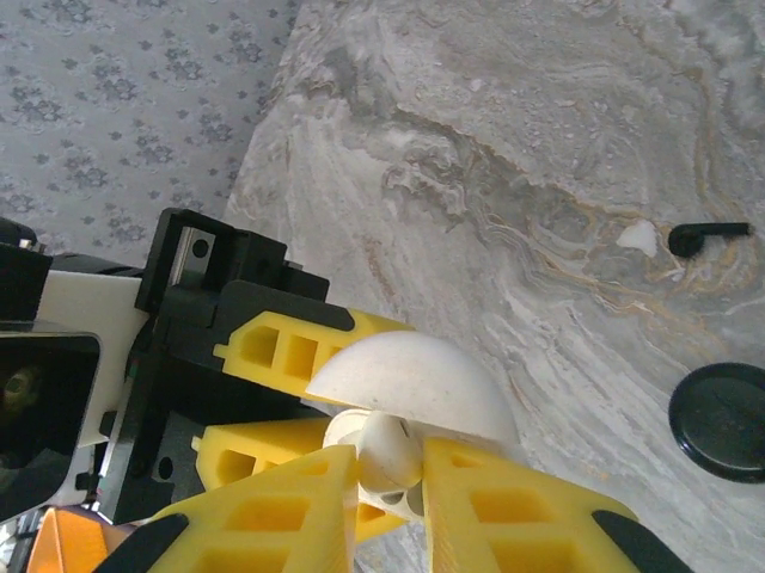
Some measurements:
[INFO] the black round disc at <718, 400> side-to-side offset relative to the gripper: Right: 14.2 centimetres
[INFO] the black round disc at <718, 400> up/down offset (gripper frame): Down: 5.6 centimetres
